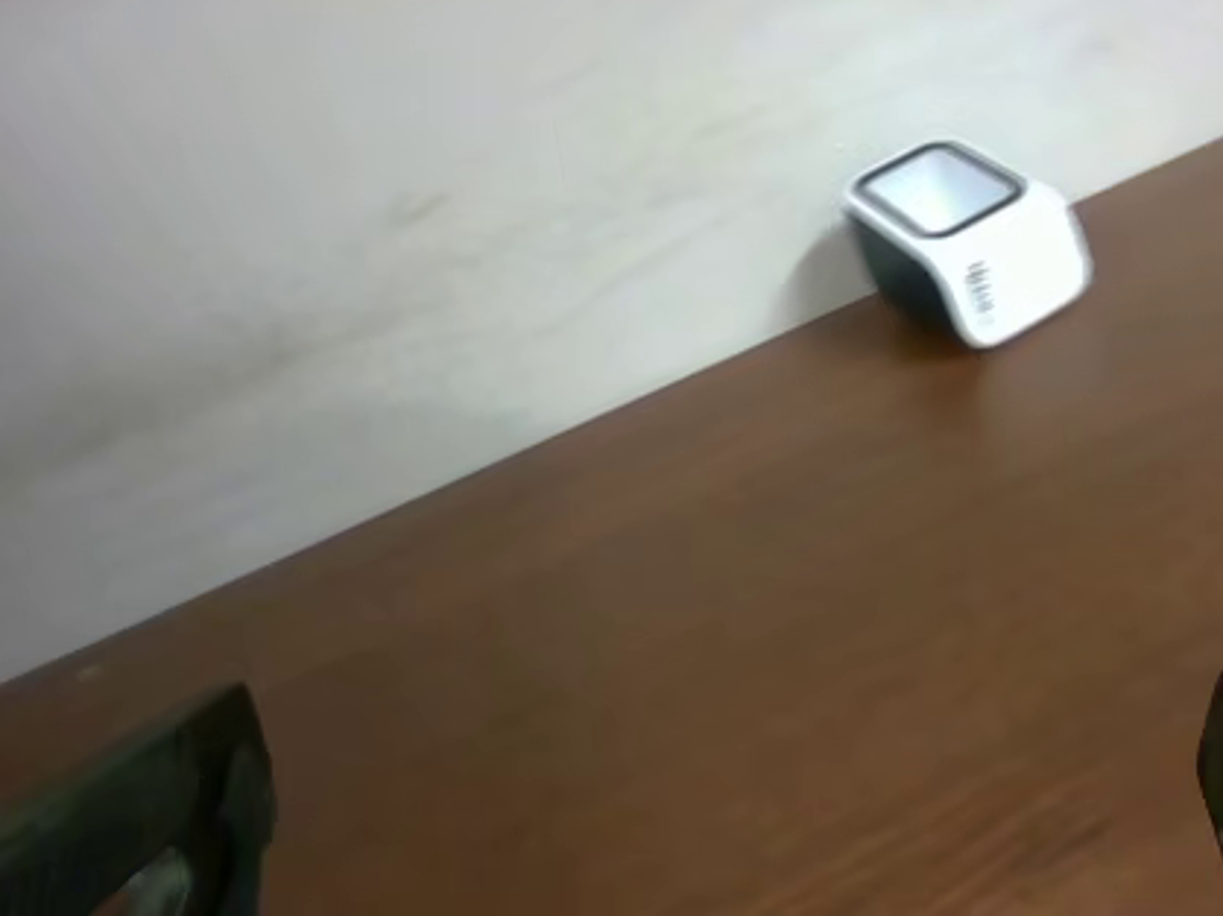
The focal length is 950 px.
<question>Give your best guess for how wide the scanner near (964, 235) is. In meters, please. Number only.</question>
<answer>0.125</answer>
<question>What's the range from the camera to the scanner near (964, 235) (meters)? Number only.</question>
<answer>0.521</answer>
